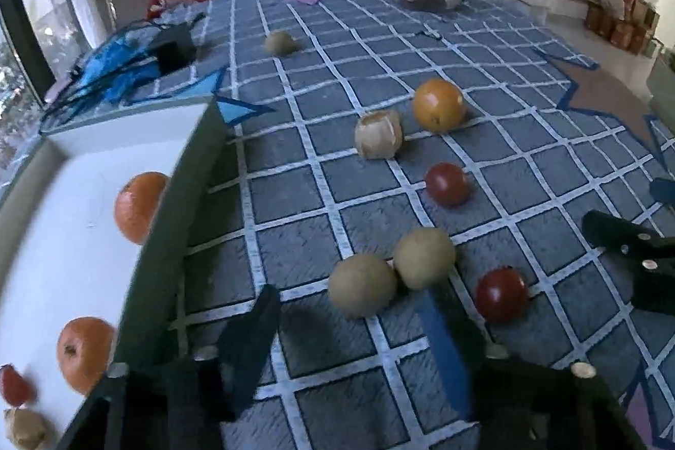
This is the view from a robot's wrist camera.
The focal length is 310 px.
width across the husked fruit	2.7 cm
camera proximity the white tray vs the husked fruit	the white tray
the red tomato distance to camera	11.2 cm
